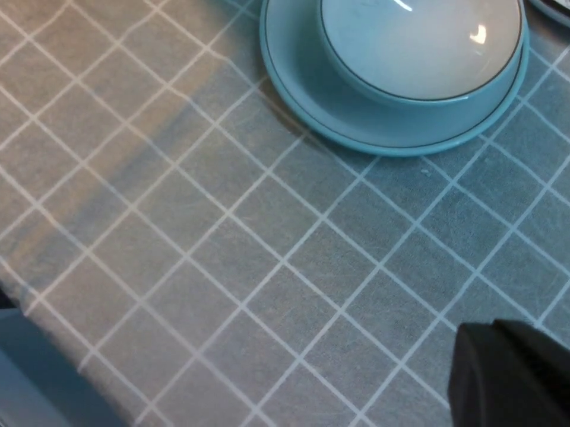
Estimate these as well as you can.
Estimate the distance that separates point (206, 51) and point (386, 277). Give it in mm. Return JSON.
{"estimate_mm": 200}
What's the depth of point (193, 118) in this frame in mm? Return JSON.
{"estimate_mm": 370}
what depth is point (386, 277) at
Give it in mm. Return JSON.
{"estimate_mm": 342}
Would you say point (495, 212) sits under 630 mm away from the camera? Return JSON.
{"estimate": true}
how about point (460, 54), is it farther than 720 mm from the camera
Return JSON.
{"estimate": false}
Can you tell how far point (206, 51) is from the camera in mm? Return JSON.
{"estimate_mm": 384}
